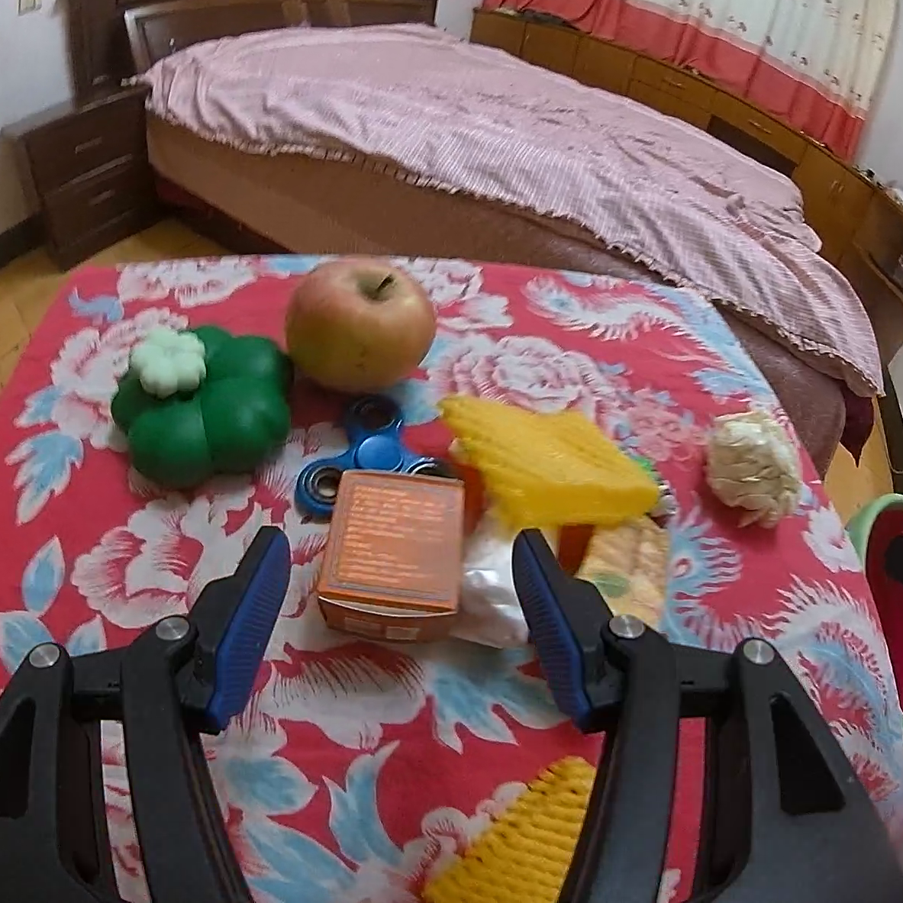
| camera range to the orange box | 148mm. |
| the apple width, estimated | 70mm. |
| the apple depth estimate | 205mm. |
